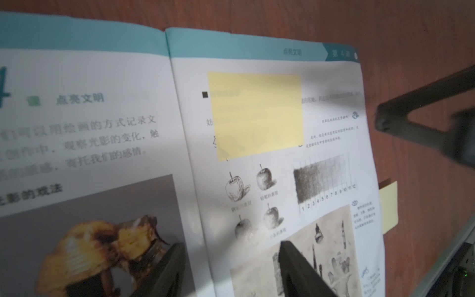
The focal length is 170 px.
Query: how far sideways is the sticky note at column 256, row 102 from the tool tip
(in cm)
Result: Right by 1.4 centimeters.
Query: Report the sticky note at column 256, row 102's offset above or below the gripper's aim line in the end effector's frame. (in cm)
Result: Up by 6.4 centimeters.
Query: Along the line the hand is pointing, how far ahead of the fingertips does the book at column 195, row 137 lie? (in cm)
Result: 2.8 centimeters.
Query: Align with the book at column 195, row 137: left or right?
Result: Left.
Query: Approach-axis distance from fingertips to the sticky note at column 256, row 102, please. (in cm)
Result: 5.3 centimeters.
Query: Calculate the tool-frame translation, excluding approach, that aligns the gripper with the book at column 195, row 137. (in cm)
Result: Left by 2.3 centimeters, then up by 5.0 centimeters.
